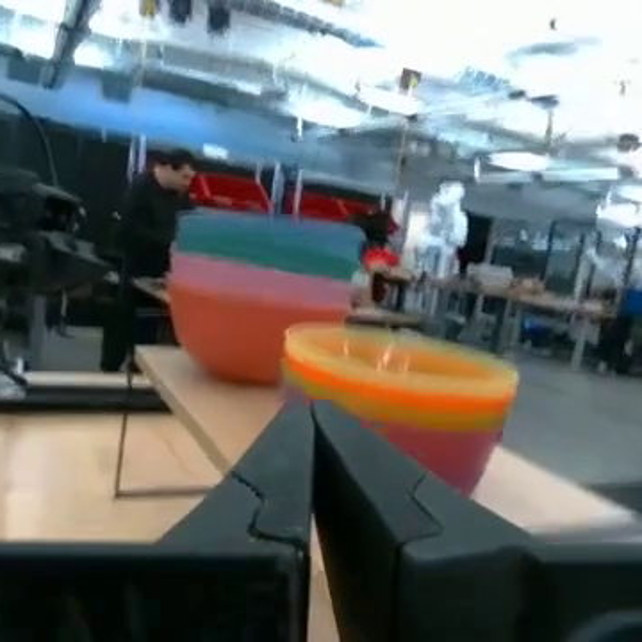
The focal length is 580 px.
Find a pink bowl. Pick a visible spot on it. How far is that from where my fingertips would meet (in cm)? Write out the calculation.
Where the fingertips would meet: at (304, 422), depth ≈ 10.9 cm
Pink bowl: at (220, 275), depth ≈ 40.7 cm
Forward = object depth - fingertip depth = 40.7 - 10.9 = 29.8 cm
Right of the fingertips ≈ -3.0 cm
Down from the fingertips ≈ -5.3 cm
Straight-line distance = √(forward² + right² + down²) = √(29.8² + (-3.0)² + (-5.3)²) = 30.4 cm
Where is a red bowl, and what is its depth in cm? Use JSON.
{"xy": [229, 323], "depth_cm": 41.3}
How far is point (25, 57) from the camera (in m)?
4.629
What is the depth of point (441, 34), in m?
4.593
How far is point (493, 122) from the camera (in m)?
5.213
